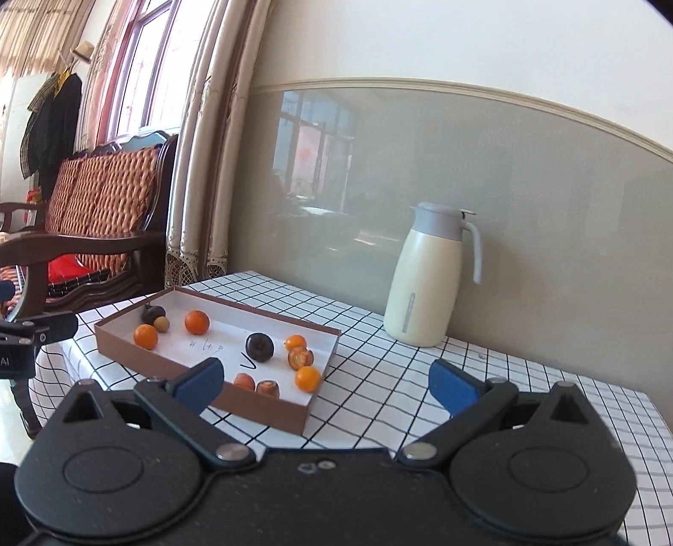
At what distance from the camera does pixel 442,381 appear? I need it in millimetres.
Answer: Looks like 120 mm.
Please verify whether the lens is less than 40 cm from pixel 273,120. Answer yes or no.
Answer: No.
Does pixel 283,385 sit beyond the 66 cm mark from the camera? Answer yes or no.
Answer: No.
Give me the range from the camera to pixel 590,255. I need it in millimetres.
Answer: About 523 mm.
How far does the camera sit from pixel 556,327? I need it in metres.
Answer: I'd estimate 0.575 m.
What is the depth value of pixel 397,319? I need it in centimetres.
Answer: It's about 60.6 cm away.
